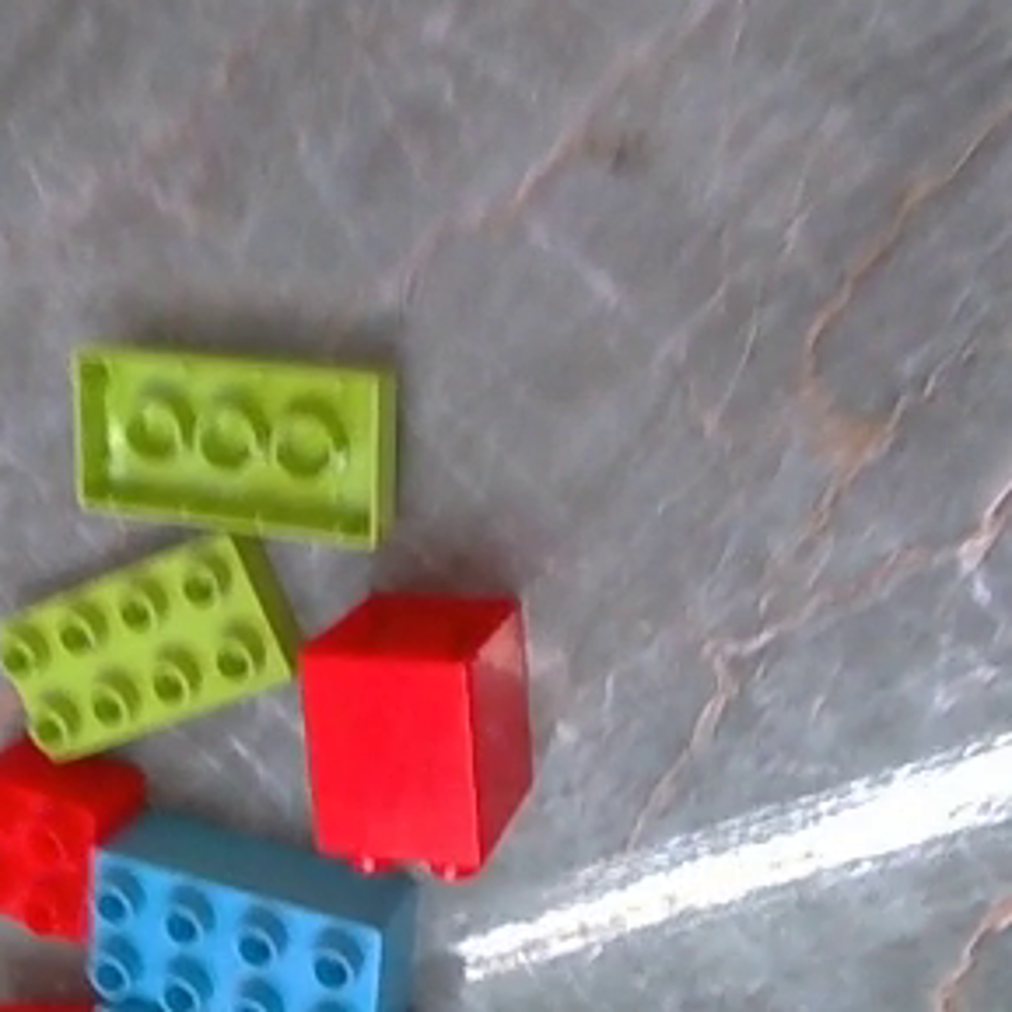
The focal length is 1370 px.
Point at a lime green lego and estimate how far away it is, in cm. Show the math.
Position in the image: (274, 449)
Edges: (225, 525), (240, 358)
Apparent size = √((240 - 225)² + (525 - 358)²) = 168 px
True size ≈ 3.2 cm
Distance = focal length × true size / apparent size = 1370 × 3.2 / 168 = 26.1 cm
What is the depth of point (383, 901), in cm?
26.8
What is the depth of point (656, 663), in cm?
25.3
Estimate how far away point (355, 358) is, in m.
0.261
